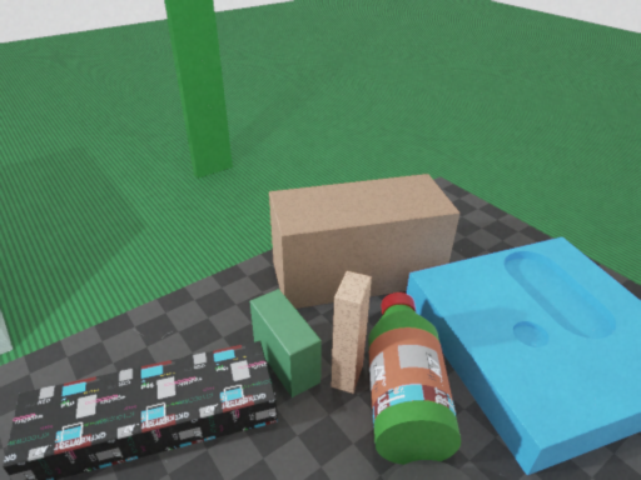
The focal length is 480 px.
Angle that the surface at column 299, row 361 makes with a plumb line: 0°
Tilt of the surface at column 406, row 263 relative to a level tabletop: 90°
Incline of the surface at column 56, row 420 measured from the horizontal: 0°
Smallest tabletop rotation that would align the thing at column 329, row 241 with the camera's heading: 77°
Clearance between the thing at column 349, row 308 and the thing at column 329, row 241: 7 cm
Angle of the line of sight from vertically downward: 53°
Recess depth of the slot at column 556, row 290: 1 cm
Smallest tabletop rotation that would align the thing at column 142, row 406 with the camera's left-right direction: 17°
